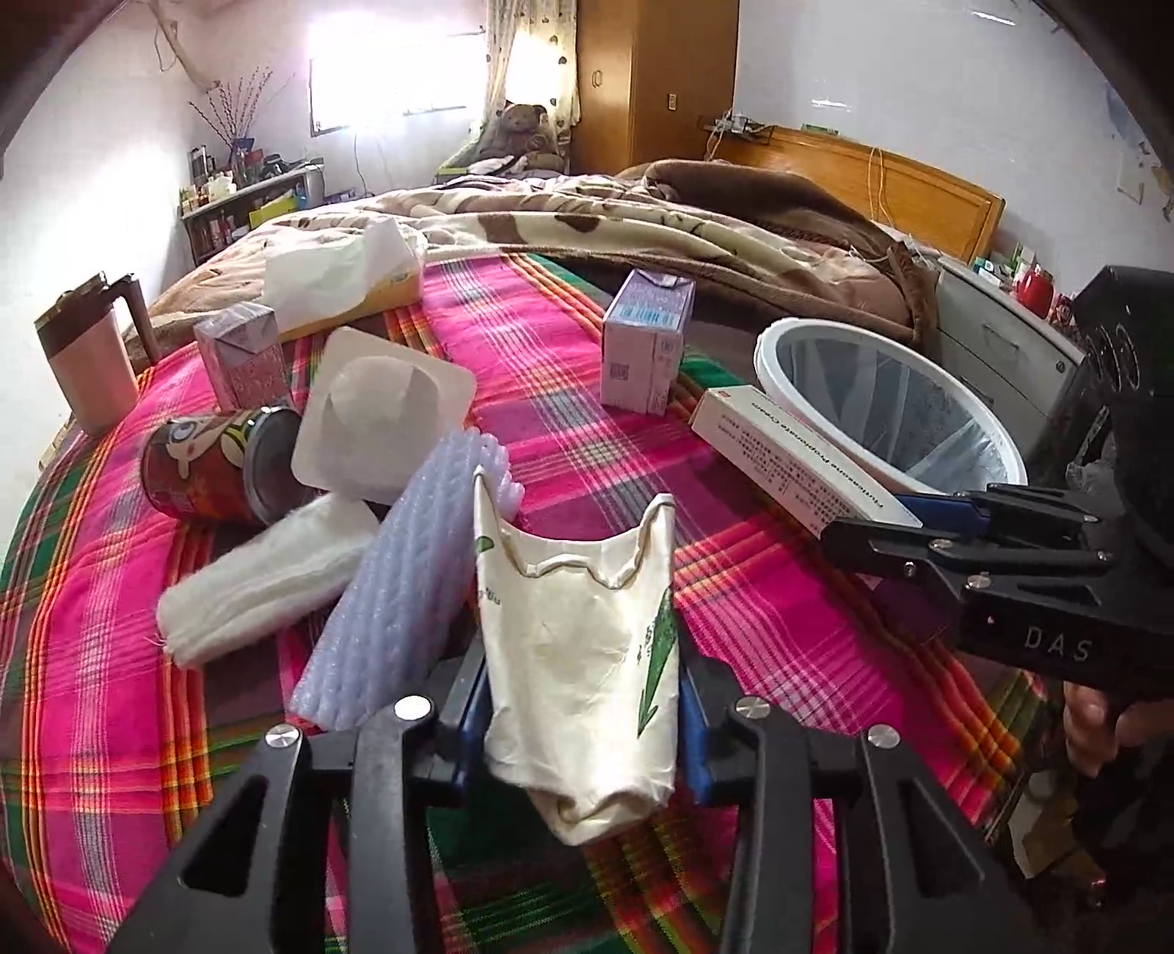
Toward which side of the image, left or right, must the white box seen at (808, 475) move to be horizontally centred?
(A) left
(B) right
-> (A) left
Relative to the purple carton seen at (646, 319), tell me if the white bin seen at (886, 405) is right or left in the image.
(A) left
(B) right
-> (B) right
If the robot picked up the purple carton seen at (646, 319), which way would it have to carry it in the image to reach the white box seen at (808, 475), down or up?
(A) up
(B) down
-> (B) down
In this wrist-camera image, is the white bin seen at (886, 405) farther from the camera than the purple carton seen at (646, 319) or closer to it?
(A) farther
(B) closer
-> (A) farther
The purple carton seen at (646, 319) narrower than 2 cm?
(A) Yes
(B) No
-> (B) No
